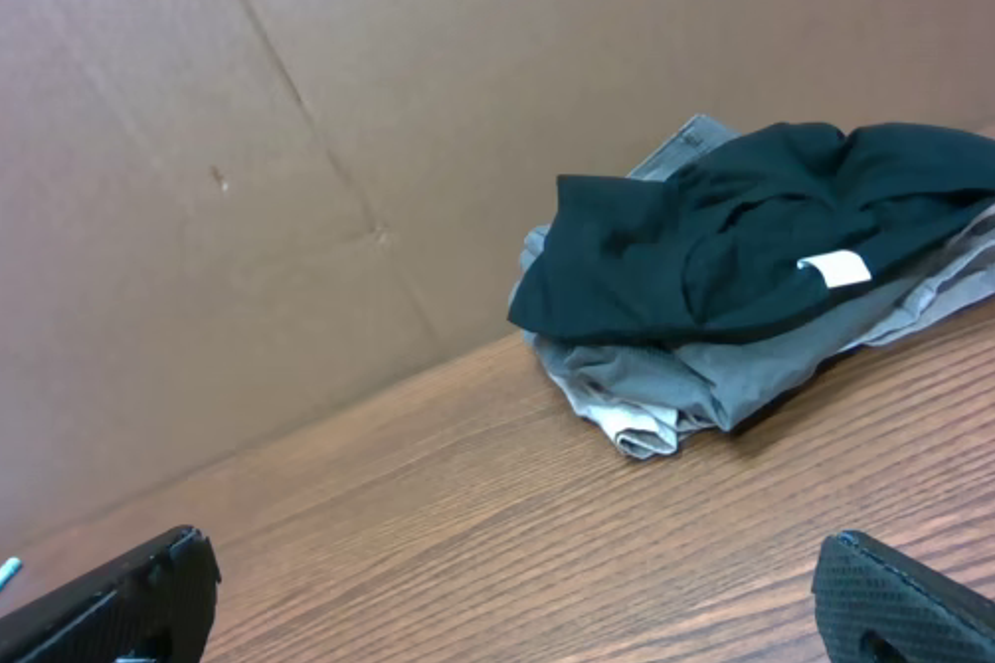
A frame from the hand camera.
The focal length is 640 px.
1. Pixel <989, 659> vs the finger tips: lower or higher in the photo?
Lower
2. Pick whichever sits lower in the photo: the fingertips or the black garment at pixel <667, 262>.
The fingertips
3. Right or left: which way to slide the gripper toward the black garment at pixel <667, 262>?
Right
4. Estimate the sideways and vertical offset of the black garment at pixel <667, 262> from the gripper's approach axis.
Right: 91 mm, down: 54 mm
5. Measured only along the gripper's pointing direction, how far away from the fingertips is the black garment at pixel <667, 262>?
Around 300 mm
